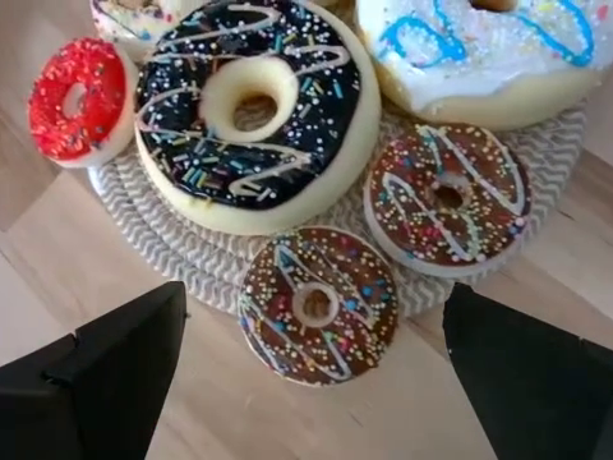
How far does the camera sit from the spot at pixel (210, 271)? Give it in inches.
Relative to the camera, the spot at pixel (210, 271) sits at a depth of 5.7 in.
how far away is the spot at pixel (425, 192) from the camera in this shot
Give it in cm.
The spot at pixel (425, 192) is at a depth of 12.2 cm.
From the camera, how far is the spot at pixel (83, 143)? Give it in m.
The spot at pixel (83, 143) sits 0.140 m from the camera.
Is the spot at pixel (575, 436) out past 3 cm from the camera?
Yes
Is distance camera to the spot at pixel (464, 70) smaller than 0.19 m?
Yes
